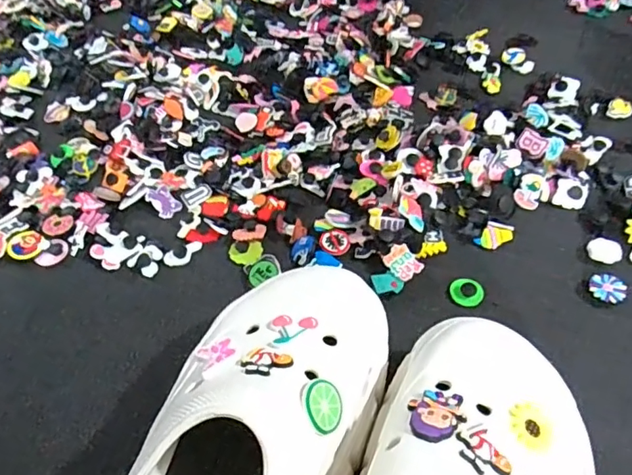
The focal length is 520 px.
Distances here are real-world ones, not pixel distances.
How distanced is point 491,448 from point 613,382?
6.41 inches

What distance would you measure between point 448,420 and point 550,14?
59.7 centimetres

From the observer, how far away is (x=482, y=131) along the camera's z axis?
19.72 inches

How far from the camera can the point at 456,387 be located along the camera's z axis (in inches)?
10.33

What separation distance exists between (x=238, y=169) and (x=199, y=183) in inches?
1.46

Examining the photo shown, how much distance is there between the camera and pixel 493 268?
0.409m

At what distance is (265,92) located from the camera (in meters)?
0.556

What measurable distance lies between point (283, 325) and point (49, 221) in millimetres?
269

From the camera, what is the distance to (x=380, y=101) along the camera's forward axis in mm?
537

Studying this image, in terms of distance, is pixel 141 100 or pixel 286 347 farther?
pixel 141 100

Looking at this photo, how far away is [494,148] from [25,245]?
403 millimetres

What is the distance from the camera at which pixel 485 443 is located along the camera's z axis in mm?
235

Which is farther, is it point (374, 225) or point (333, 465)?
point (374, 225)

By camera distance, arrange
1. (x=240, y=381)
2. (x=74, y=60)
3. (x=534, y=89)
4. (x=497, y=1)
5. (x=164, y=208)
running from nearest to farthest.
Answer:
(x=240, y=381) → (x=164, y=208) → (x=534, y=89) → (x=74, y=60) → (x=497, y=1)

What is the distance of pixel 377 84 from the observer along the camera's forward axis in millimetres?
556

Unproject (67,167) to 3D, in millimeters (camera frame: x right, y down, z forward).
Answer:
(-232, -65, 489)

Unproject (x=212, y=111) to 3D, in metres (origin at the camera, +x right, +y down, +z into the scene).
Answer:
(-0.108, -0.131, 0.547)

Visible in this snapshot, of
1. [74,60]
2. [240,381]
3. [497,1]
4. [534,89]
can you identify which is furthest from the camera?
[497,1]

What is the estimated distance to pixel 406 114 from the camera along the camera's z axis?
52.8 cm

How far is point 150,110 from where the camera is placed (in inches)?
21.32

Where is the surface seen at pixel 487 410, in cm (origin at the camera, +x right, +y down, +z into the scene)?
(8.4, 8.4, 25.6)

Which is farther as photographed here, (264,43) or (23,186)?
(264,43)

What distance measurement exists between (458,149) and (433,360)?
0.805ft
